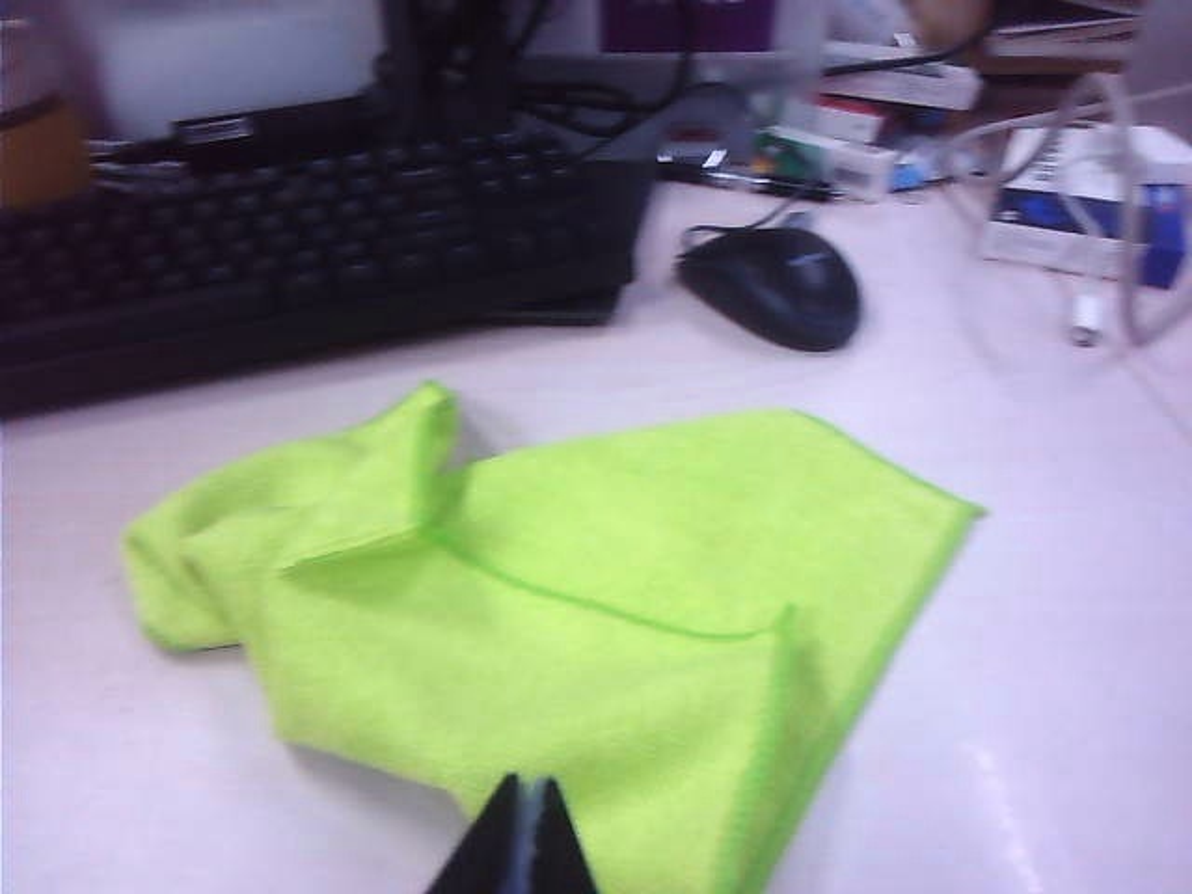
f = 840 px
When the black computer mouse is dragged toward the photo's centre, which side of it leads, right or left?
left

If a radar at the camera scanned the scene, which of the black computer mouse or the lime-green rag would give the shorter echo delay?
the lime-green rag

If I tell someone to run a cable straight from the camera to one object, which needs more cable, the lime-green rag or the black computer mouse?
the black computer mouse

If you slide a card upward over the picture from the bottom, which of the black computer mouse or the lime-green rag disappears later?
the black computer mouse

